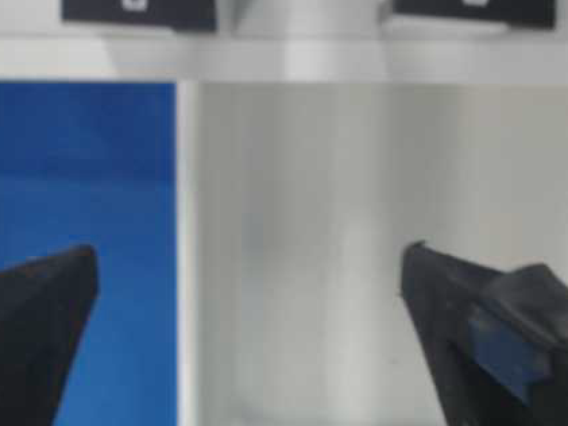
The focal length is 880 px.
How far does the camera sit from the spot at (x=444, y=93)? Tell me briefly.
Along the camera's viewing axis, the spot at (x=444, y=93) is 0.397 m out.
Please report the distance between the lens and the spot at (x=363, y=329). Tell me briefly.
The z-distance from the camera to the spot at (x=363, y=329) is 0.415 m.
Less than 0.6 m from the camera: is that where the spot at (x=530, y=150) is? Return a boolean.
true
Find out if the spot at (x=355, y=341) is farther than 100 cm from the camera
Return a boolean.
false
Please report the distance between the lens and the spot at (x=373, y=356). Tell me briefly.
Relative to the camera, the spot at (x=373, y=356) sits at a depth of 0.417 m.
